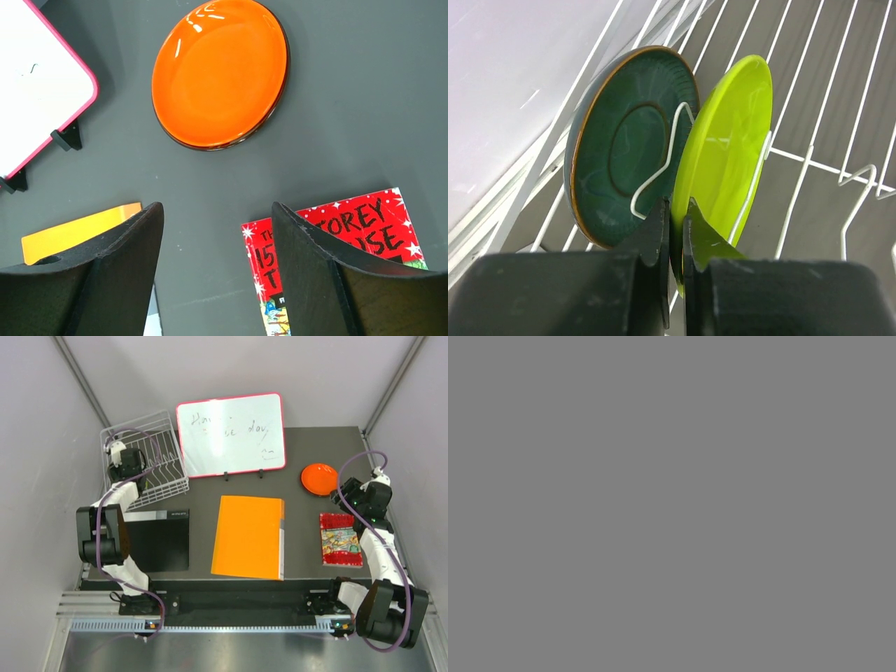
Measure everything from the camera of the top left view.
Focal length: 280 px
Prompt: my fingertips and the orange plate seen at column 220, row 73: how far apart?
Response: ~17.8 cm

